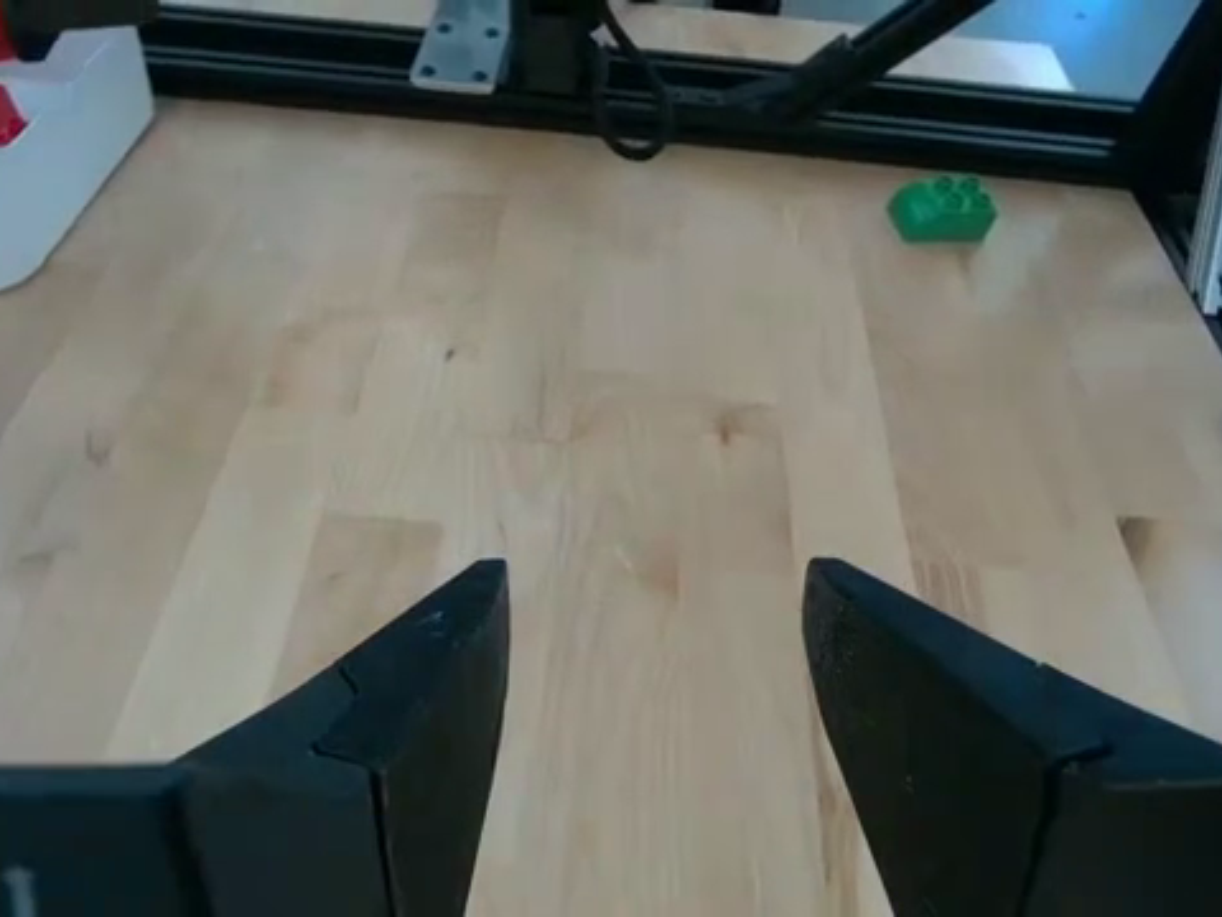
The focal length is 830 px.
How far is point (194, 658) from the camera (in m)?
0.284
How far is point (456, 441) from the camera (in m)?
0.348
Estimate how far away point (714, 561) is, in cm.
32.0
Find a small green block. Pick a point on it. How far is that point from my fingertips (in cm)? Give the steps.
Where the fingertips would meet: at (655, 611), depth ≈ 11.0 cm
Small green block: at (943, 212), depth ≈ 43.8 cm
Forward = object depth − fingertip depth = 43.8 − 11.0 = 32.8 cm
Right of the fingertips ≈ 18.4 cm
Down from the fingertips ≈ -15.5 cm
Straight-line distance = √(forward² + right² + down²) = √(32.8² + 18.4² + (-15.5)²) = 40.7 cm
